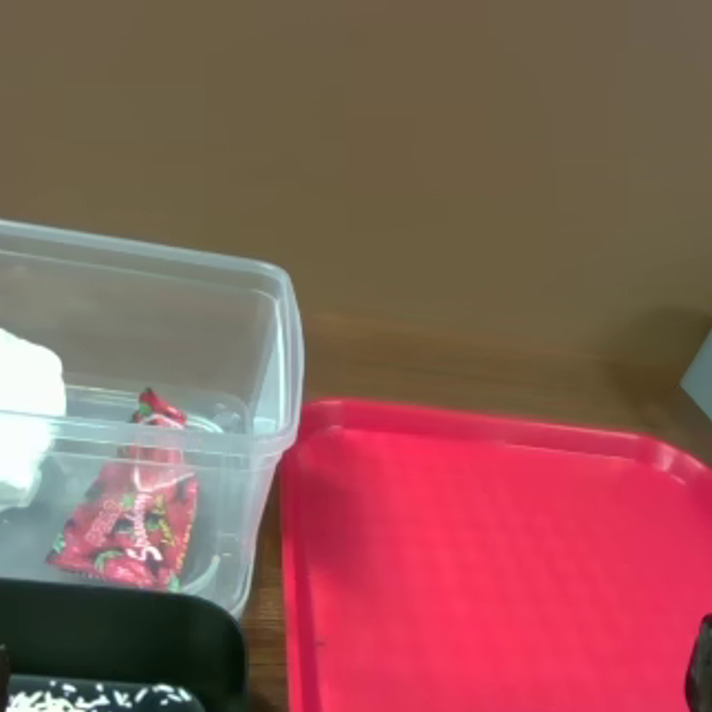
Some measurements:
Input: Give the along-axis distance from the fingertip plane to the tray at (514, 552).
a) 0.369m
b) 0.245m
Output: b) 0.245m
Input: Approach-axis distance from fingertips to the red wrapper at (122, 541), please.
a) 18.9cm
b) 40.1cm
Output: a) 18.9cm
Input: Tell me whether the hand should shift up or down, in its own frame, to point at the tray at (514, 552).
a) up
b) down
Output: b) down
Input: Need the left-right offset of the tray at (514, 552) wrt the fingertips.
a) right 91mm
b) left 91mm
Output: a) right 91mm
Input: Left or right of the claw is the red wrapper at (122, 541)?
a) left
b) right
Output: a) left
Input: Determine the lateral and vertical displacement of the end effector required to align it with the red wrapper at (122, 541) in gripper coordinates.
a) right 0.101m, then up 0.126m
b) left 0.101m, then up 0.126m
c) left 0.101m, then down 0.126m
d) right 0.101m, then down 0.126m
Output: c) left 0.101m, then down 0.126m
